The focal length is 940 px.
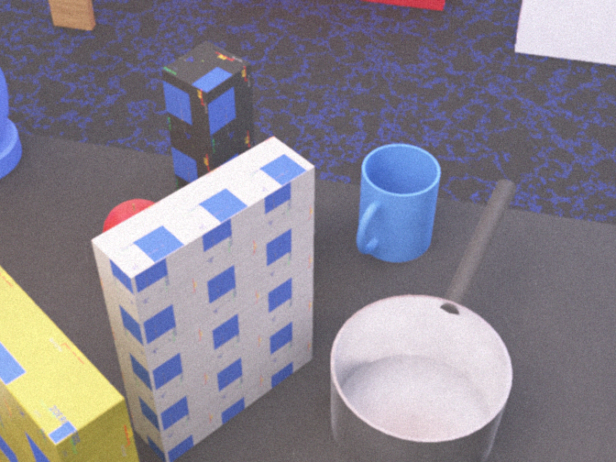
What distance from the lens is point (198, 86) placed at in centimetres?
102.0

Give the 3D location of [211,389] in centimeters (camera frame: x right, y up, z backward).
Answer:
(-9.2, -15.0, -89.7)

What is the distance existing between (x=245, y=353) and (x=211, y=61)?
13.48 inches

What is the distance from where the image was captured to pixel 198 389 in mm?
881

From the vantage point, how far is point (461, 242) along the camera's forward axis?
113.2 cm

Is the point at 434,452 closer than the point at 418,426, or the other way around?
the point at 434,452

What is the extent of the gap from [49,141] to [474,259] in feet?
2.003

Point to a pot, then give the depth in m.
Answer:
[423, 369], 0.996 m

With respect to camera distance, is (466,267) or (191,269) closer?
(191,269)

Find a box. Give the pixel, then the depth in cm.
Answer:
(207,110), 103.0 cm

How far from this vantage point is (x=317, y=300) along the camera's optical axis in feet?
3.503

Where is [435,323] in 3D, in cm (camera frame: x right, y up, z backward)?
(13.1, -9.4, -96.9)

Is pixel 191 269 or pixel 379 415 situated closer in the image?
pixel 191 269

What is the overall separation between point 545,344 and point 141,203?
1.558 feet

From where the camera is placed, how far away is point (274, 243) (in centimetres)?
83.5

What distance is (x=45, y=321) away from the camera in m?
0.686

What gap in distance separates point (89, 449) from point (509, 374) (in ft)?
1.353

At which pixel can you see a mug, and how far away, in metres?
[394, 214], 1.054 metres

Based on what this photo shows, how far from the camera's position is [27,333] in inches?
26.69

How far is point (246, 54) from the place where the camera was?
2.907 meters
